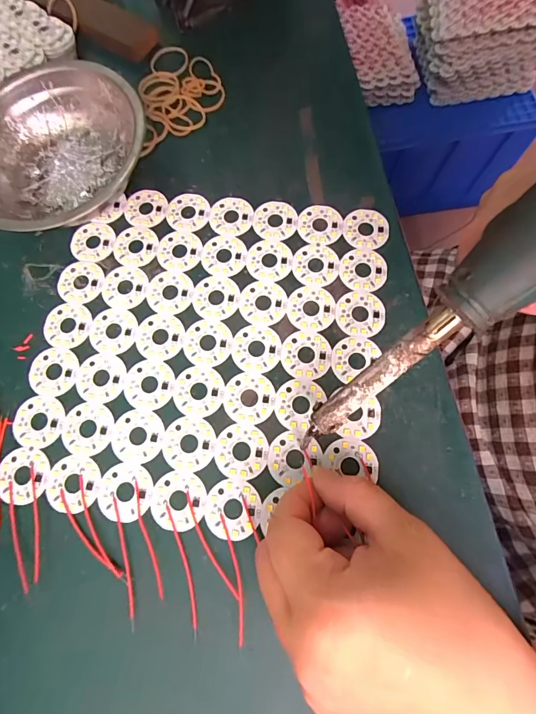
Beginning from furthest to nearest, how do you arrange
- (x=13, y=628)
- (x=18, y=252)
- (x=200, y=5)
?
(x=200, y=5) > (x=18, y=252) > (x=13, y=628)

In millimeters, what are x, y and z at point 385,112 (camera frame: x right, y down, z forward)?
(272, -568, 877)

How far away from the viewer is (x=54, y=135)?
0.278 metres

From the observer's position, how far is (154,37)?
30.6 cm

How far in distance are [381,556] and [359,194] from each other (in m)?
0.222

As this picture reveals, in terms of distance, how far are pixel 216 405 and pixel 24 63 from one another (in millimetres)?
307

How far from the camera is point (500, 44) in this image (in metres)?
0.755

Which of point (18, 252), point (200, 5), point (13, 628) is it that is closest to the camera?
point (13, 628)

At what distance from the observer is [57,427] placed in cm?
23.1

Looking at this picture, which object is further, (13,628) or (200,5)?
(200,5)

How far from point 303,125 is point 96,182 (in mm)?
157

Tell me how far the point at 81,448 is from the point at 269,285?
5.95 inches

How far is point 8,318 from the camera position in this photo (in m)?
0.251

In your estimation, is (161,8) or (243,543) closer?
(243,543)

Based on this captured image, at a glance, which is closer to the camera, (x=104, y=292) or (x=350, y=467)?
(x=350, y=467)

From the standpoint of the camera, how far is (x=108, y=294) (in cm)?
25.2

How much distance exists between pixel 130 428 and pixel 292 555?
0.391 feet

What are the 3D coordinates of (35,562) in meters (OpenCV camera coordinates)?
(-0.123, 0.108, 0.207)

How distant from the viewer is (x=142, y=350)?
24.2 cm

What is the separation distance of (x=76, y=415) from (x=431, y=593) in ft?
0.661

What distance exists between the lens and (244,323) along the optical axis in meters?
0.246

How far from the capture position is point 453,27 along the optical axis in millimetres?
753

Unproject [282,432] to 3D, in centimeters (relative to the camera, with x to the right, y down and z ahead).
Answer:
(0.8, 4.3, 22.8)
